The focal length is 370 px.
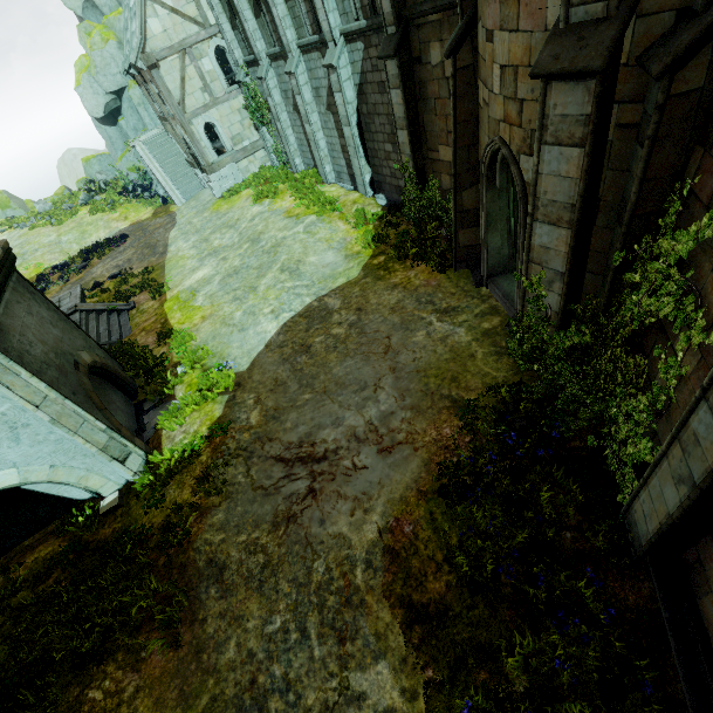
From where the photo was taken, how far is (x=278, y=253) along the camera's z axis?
15.1 metres

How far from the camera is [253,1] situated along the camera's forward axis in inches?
655

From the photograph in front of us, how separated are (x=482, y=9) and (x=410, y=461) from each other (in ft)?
27.6

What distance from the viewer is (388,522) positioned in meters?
6.88

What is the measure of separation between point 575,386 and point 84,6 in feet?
146

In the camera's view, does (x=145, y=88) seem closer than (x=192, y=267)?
No

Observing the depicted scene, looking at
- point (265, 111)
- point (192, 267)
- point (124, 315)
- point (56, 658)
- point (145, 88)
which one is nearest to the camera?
point (56, 658)

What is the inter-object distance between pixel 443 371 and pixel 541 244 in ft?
11.5

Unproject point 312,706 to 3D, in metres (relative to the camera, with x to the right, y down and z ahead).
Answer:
(-0.65, 5.13, 5.48)

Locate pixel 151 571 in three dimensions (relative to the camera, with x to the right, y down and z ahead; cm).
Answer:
(-401, 422, 732)

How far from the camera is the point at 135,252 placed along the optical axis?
22684 mm

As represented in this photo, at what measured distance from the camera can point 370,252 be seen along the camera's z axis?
13.7 m

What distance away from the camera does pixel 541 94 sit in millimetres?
5260

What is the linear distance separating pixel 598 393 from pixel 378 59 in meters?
11.3

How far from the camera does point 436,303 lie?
10.8m

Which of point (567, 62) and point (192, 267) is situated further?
point (192, 267)

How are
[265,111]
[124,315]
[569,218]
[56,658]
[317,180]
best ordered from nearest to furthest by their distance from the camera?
[569,218], [56,658], [124,315], [317,180], [265,111]

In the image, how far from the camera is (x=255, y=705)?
574 centimetres

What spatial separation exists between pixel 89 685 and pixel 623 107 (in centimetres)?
1204

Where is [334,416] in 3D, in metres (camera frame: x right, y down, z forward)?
(-0.53, 1.44, 9.00)

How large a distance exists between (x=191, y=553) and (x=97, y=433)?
11.0ft

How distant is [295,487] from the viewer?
8005mm

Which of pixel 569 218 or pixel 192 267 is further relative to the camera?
pixel 192 267
